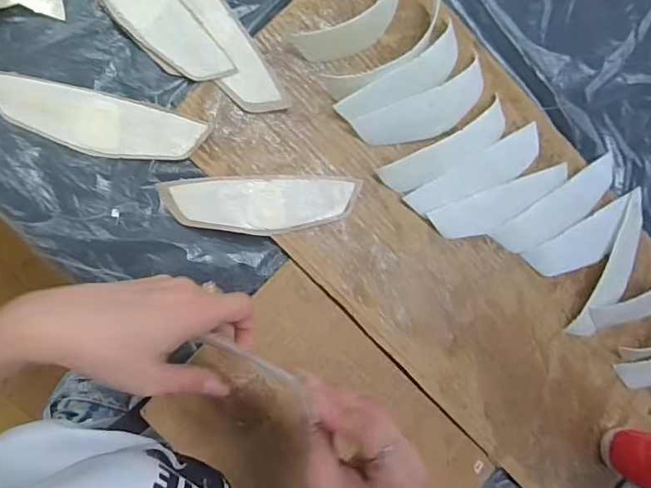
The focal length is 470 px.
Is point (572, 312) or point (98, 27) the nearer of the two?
point (98, 27)

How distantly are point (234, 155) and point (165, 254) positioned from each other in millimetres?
106

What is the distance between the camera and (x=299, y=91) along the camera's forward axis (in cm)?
43.6

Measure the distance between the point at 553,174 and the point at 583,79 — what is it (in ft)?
0.373

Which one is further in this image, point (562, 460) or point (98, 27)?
point (562, 460)

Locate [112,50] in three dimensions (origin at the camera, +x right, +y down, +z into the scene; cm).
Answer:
(-18.3, -16.6, 39.3)

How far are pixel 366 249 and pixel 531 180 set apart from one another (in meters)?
0.182

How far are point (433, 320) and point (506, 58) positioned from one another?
10.80 inches

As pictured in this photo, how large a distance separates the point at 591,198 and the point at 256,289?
1.163 feet

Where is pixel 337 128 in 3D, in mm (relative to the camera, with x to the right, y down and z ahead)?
(9, -108, 447)

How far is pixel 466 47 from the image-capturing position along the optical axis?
484 millimetres

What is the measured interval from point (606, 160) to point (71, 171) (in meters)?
0.525

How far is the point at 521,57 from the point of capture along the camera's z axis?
498 mm

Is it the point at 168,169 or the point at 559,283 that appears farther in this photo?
the point at 559,283

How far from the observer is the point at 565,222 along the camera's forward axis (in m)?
0.489

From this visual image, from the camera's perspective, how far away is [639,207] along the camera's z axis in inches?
21.03

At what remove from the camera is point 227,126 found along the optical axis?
16.29 inches

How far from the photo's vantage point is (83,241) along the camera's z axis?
1.206 feet

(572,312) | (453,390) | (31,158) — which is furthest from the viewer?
(572,312)

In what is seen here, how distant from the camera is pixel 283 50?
0.434 m

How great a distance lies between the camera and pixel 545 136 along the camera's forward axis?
1.644 ft

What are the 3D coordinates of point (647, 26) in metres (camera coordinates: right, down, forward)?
(0.346, -0.236, 0.552)

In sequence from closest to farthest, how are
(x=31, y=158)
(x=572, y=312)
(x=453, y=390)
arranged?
(x=31, y=158) → (x=453, y=390) → (x=572, y=312)
